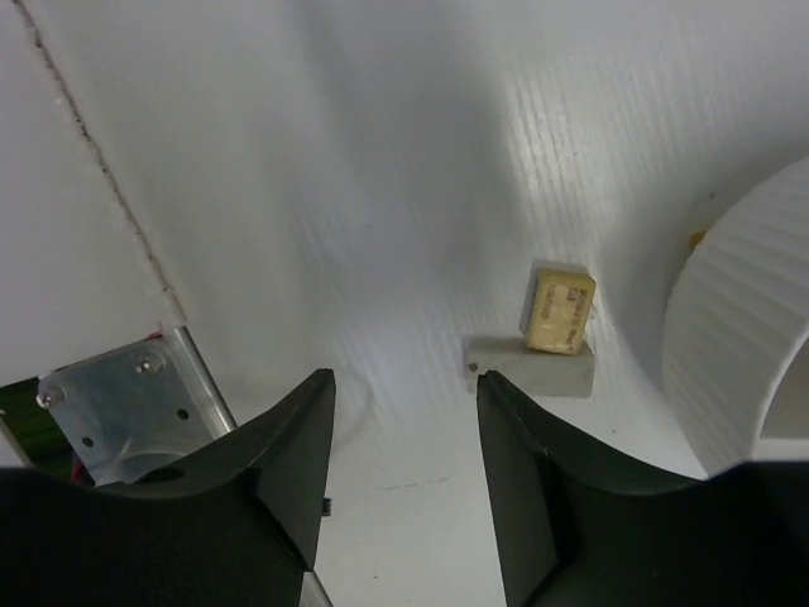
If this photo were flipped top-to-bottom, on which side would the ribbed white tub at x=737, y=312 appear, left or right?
Right.

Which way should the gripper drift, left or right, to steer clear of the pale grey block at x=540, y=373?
Left.

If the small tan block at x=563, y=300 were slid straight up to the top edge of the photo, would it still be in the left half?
No.

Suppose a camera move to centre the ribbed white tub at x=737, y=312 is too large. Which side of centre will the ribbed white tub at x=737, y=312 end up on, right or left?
Left.

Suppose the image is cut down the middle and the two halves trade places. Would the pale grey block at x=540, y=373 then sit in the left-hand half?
Yes.

